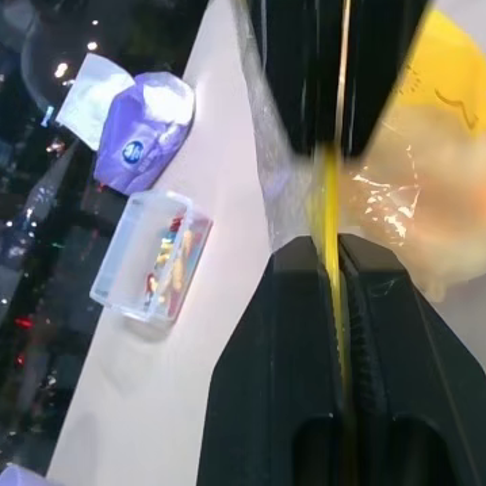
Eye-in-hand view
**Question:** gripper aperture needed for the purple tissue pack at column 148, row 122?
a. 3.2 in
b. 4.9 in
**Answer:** a

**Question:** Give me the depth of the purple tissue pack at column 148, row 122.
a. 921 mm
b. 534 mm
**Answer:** b

